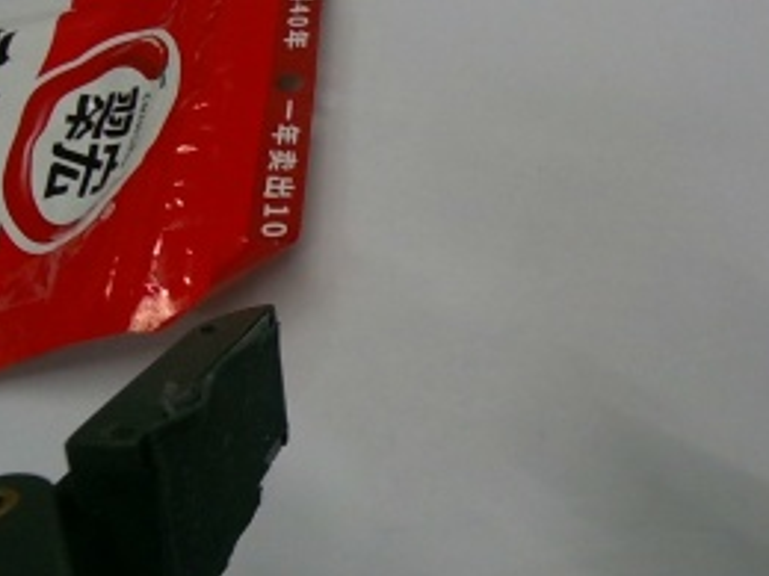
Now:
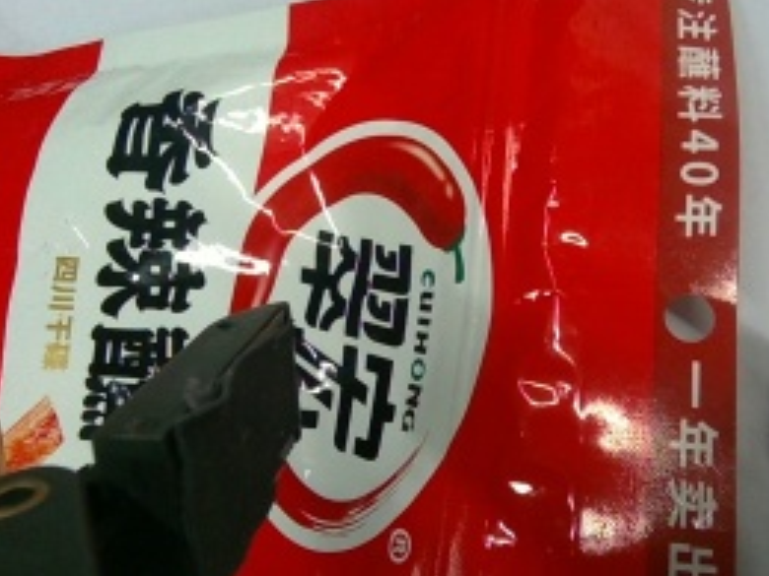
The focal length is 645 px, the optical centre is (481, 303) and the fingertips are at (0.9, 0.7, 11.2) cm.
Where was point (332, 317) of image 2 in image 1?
[84, 132]
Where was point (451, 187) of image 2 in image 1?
[162, 49]
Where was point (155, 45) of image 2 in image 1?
out of view
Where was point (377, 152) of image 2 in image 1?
[124, 46]
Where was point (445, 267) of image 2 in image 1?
[155, 86]
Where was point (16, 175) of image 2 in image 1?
out of view
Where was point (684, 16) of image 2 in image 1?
out of view
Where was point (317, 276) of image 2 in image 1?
[77, 117]
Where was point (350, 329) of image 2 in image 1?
[95, 135]
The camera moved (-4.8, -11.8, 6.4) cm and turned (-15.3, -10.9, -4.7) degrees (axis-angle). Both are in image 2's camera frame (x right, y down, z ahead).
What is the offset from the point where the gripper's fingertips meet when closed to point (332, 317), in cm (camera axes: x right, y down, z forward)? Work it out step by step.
In image 1: (84, 132)
Lens distortion: small
With the camera's turn undone = (84, 132) rotated by (15.3, 10.9, 4.7) degrees = (225, -74)
Shift in y = -74 - 317 = -391 px
Pixels from centre = -74 - 303 = -377 px
Depth = (focal length · move down - pixels from centre · move ahead) / shift = (645 · (-11.8) - (-377) · 6.4) / (-391) = (-7611 - (-2412.8)) / (-391) = -5198.2 / (-391) = 13.3 cm
Right of the camera = (x - centre x) · depth / focal length = (332 - 481) · 13.3 / 645 = -3.1 cm
Down from the camera = (y - centre y) · depth / focal length = (317 - 303) · 13.3 / 645 = 0.3 cm
Offset = (right, down, depth) - fingertips = (-3.1, 0.3, 13.3) - (0.9, 0.7, 11.2) = (-4.0, -0.4, 2.1) cm
Between the fingers? no
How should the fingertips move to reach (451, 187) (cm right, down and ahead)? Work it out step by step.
In image 1: (162, 49)
Lens distortion: small
With the camera's turn undone = (162, 49) rotated by (15.3, 10.9, 4.7) degrees = (297, -173)
Shift in y = -173 - 187 = -360 px
Pixels from centre = -173 - 303 = -476 px
Depth = (focal length · move down - pixels from centre · move ahead) / shift = (645 · (-11.8) - (-476) · 6.4) / (-360) = (-7611 - (-3046.4)) / (-360) = -4564.6 / (-360) = 12.7 cm
Right of the camera = (x - centre x) · depth / focal length = (451 - 481) · 12.7 / 645 = -0.6 cm
Down from the camera = (y - centre y) · depth / focal length = (187 - 303) · 12.7 / 645 = -2.3 cm
Offset = (right, down, depth) - fingertips = (-0.6, -2.3, 12.7) - (0.9, 0.7, 11.2) = (-1.5, -3.0, 1.5) cm
Between the fingers? no
